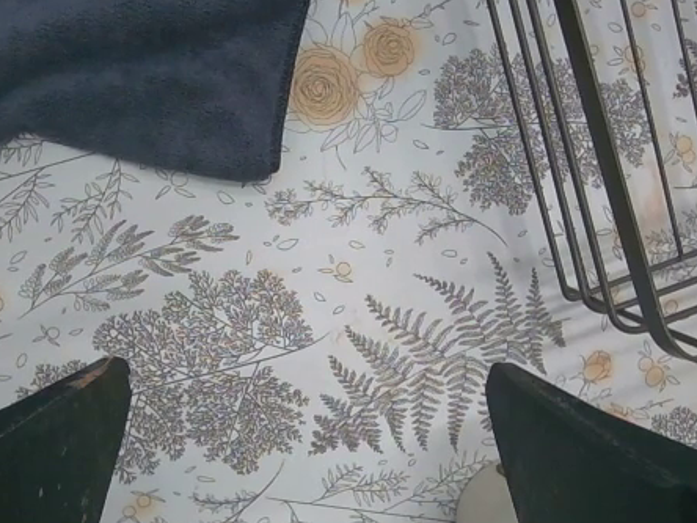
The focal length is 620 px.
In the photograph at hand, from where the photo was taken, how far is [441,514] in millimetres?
342

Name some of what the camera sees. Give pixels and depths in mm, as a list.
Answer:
- rack (624,201): 235 mm

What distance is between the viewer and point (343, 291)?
324mm

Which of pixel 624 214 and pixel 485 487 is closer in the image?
pixel 624 214

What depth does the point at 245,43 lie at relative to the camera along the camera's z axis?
11.70 inches

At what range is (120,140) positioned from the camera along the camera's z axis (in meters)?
0.287

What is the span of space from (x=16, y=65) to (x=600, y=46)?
0.978ft

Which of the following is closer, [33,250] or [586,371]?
[33,250]

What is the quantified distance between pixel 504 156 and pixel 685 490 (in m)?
0.284

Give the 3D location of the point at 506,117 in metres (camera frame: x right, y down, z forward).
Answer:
(0.084, -0.077, 0.341)

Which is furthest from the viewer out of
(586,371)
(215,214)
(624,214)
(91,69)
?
(586,371)

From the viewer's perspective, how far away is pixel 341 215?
0.322 m

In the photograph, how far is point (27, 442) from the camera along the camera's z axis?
0.094m

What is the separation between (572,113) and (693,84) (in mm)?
77

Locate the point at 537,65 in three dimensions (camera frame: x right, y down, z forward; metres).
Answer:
(0.102, -0.105, 0.345)

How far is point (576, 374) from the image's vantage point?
35.7 cm

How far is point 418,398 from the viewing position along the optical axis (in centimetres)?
33.5

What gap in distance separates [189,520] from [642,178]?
314mm
